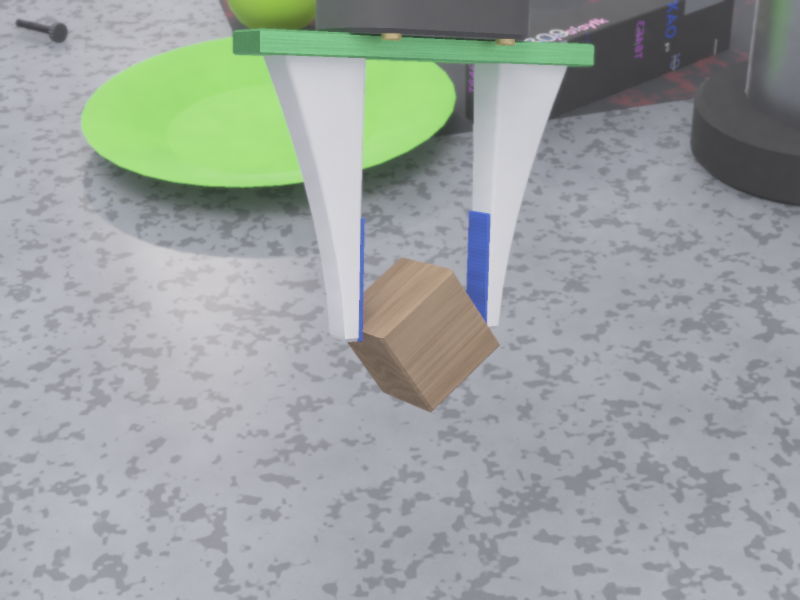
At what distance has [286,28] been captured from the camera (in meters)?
0.885

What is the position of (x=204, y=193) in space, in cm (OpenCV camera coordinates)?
(-10.8, -5.9, 70.9)

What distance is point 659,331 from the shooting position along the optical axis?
581mm

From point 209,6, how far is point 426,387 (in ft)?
2.258

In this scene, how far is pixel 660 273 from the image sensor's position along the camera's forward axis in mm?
623

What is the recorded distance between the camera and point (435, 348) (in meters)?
0.335

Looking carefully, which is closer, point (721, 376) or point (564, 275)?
point (721, 376)

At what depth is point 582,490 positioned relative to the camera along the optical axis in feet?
1.617

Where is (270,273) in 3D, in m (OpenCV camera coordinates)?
(-0.064, -0.013, 0.635)

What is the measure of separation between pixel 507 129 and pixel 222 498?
0.714ft

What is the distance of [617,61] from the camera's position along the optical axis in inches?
31.06

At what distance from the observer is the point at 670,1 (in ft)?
2.630

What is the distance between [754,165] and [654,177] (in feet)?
0.189

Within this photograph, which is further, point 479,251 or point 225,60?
point 225,60

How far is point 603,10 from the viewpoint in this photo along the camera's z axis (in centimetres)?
79.2

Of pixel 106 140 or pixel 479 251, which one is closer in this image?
pixel 479 251
